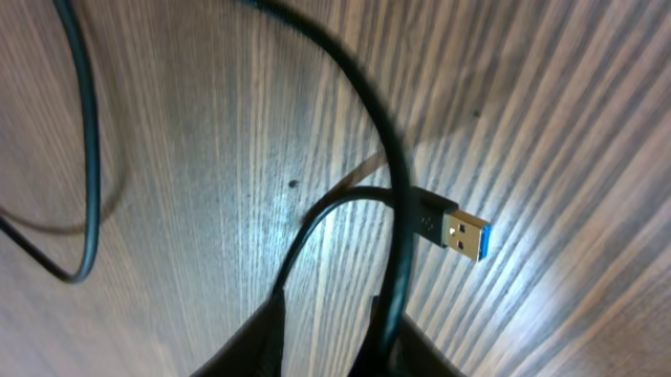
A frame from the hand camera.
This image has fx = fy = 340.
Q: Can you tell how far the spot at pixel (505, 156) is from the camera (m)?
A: 0.128 m
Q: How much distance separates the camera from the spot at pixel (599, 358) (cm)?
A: 18.4 cm
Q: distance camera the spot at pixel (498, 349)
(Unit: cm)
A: 19.6 cm
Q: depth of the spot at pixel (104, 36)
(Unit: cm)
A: 13.0 cm
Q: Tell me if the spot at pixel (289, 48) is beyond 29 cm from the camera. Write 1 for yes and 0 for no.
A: 0
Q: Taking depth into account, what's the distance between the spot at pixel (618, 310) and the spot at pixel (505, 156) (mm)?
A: 106 mm
